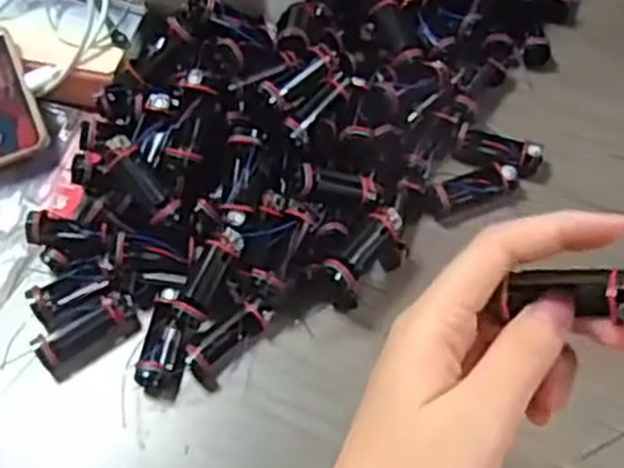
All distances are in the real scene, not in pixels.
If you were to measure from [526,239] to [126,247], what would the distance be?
0.216 m

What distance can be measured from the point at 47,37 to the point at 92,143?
0.091 metres

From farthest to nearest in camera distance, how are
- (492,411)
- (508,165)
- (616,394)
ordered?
(508,165), (616,394), (492,411)

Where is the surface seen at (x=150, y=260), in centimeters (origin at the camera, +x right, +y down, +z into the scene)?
(-8.1, 1.3, 41.8)

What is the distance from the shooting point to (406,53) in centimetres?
46.4

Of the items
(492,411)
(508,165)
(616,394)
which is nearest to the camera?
(492,411)

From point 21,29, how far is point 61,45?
1.16 inches

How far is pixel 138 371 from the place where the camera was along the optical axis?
1.287 ft

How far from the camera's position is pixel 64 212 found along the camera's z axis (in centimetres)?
44.6

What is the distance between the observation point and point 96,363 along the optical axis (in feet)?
1.358

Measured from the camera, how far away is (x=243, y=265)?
1.341 feet

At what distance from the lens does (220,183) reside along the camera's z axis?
0.414m

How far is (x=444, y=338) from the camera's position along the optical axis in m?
0.262

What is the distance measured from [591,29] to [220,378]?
1.012 ft

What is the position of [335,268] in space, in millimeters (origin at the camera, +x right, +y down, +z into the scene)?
(11, 16, 393)

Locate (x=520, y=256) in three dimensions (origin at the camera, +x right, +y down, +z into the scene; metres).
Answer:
(0.067, 0.007, 0.270)

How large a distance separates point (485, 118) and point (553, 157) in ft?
0.145

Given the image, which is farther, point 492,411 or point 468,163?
point 468,163

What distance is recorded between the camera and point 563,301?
27.2cm

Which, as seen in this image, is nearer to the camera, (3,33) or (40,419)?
(40,419)

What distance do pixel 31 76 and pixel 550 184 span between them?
0.957 feet

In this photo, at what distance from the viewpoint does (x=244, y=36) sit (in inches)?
16.69
